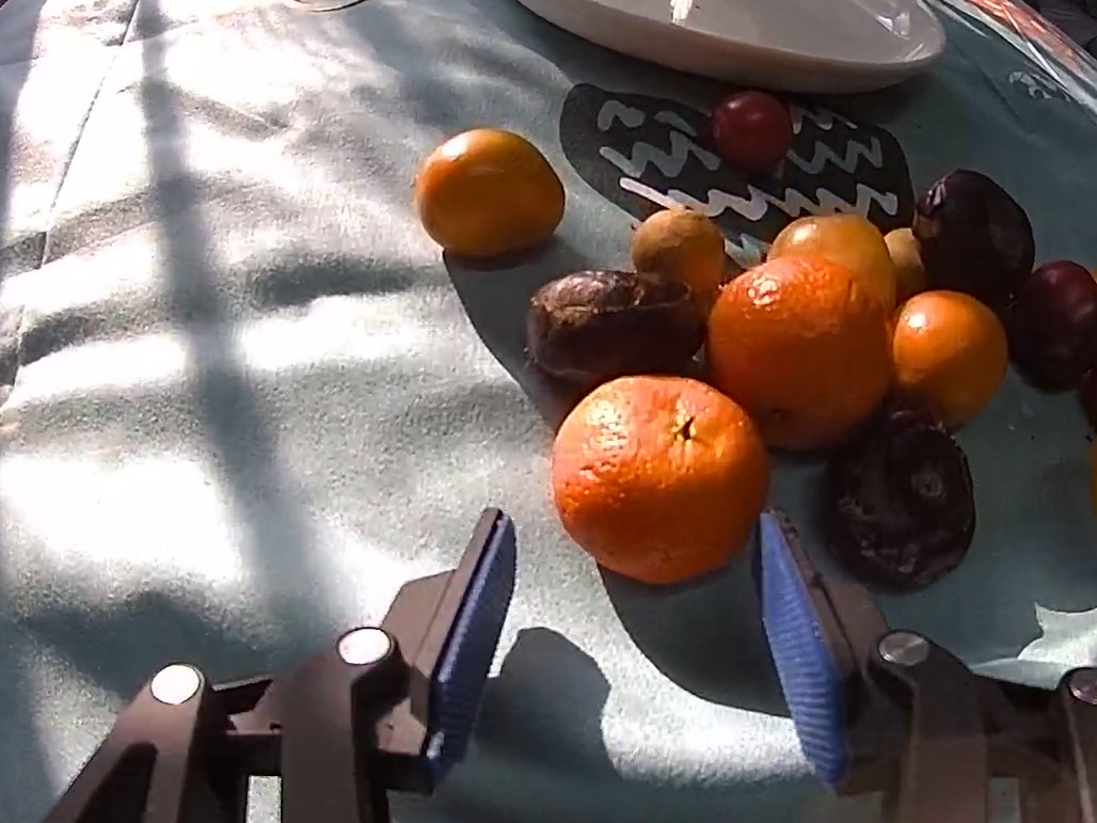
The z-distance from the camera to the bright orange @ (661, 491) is 11.9 cm.
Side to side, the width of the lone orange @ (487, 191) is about 4.1 cm.
